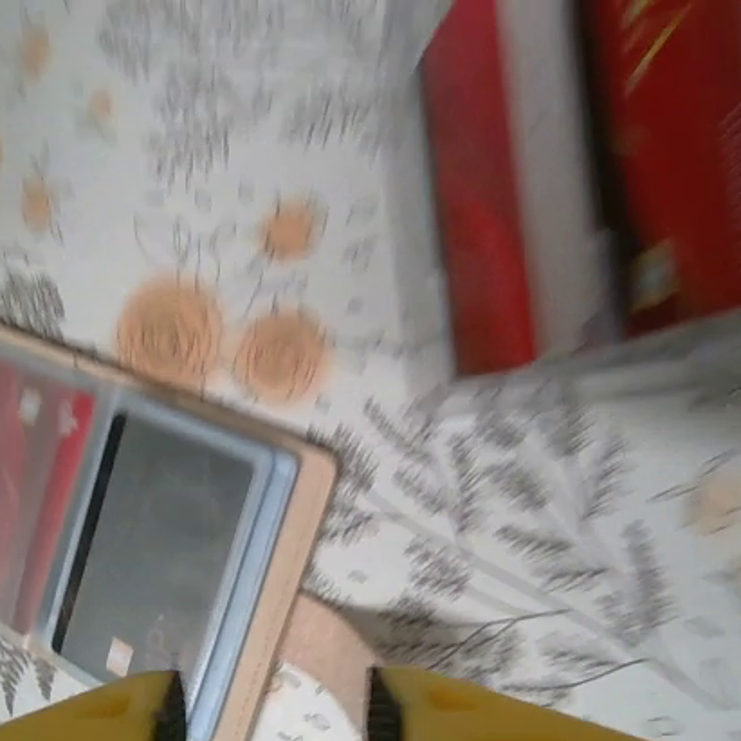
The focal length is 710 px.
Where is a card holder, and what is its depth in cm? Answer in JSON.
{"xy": [285, 525], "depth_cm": 20.9}
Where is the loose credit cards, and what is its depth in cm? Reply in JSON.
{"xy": [698, 145], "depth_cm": 11.9}
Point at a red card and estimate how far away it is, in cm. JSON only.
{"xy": [4, 478], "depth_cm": 24.9}
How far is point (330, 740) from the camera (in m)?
0.204
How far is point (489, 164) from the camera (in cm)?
14.4
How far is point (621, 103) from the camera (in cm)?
13.0
